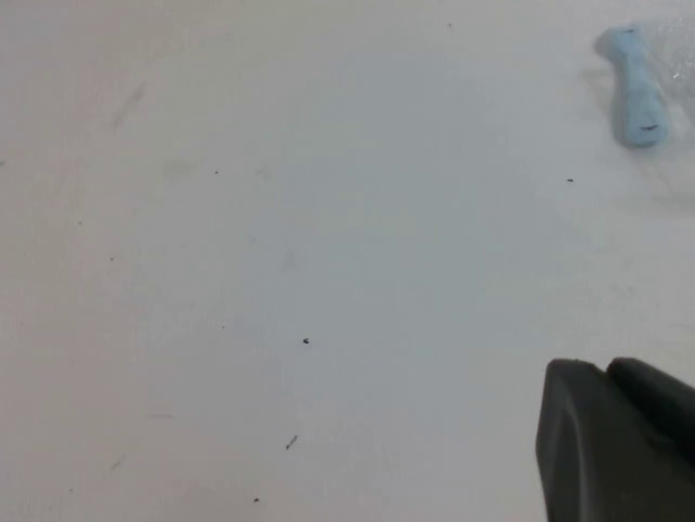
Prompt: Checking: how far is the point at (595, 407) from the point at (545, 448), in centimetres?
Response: Close to 2.7 cm.

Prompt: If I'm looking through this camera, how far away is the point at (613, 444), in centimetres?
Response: 8.2 cm or so.

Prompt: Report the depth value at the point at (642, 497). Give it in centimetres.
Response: About 6.8 cm.

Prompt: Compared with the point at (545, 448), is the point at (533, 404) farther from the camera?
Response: Yes

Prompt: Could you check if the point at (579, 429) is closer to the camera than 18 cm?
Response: Yes

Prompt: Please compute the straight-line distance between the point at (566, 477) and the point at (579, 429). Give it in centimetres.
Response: Best guess: 1.6 cm.

